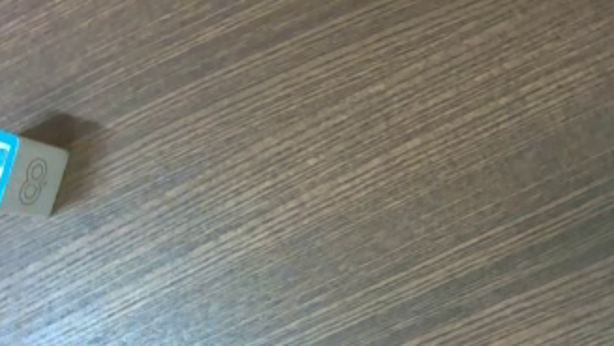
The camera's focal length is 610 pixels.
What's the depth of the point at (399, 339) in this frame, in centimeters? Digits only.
22.4
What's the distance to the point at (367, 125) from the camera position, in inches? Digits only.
9.4
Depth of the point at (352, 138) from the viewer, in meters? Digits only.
0.240
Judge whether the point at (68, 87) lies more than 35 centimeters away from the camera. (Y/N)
N
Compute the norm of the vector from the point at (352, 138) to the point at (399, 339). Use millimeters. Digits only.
79
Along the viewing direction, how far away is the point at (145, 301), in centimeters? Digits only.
25.4
